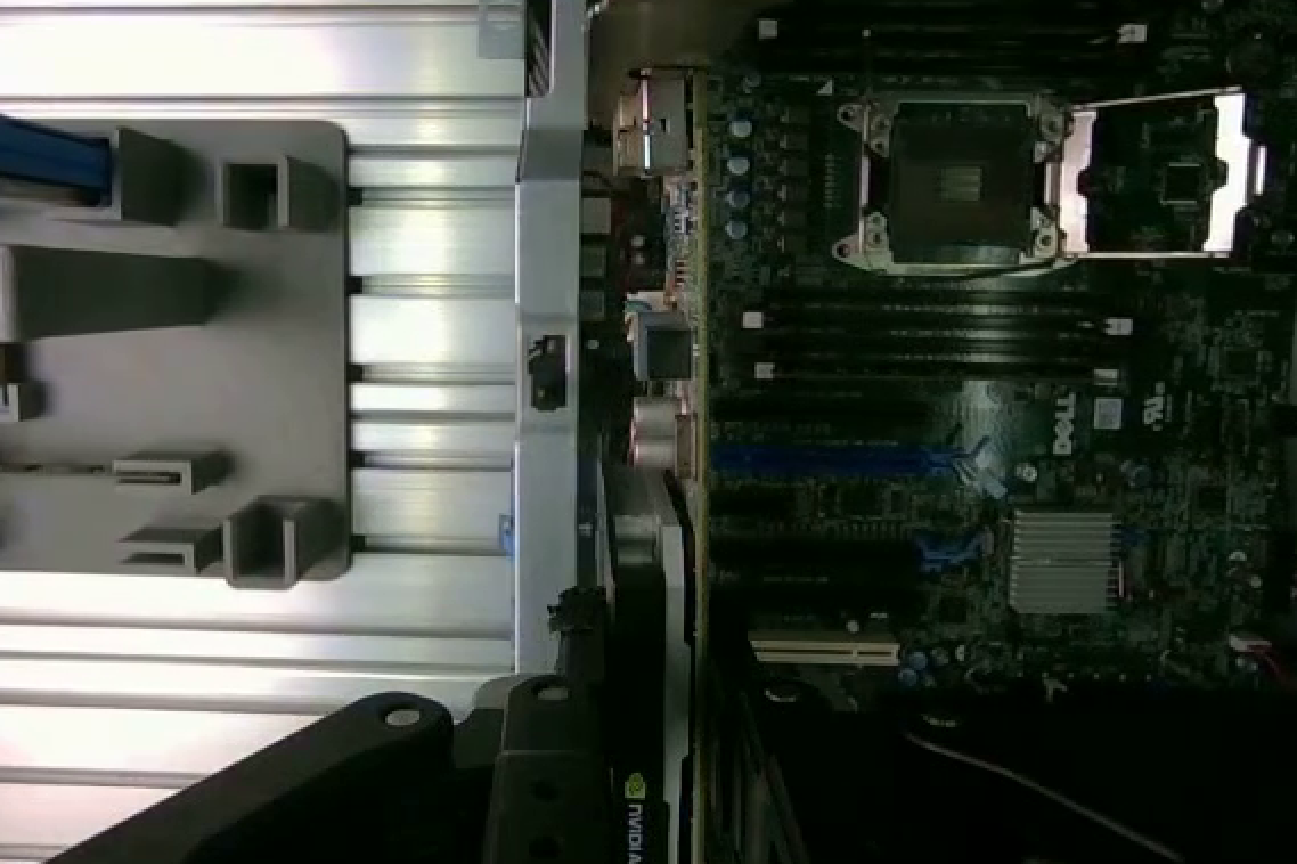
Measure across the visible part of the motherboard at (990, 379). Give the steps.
Real size ≈ 25.8 cm
Edge pixels: (988, 685), (993, 81)
Size in the image = √((993 − 988)² + (685 − 81)²) = 604 px
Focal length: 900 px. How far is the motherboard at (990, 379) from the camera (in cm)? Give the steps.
Depth = focal length × real size / size in the image = 900 × 25.8 / 604 = 38.4 cm
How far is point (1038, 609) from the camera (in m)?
0.379
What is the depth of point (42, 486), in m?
0.411
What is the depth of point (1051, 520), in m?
0.376
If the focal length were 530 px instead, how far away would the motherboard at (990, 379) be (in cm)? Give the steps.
Depth = focal length × real size / size in the image = 530 × 25.8 / 604 = 22.6 cm
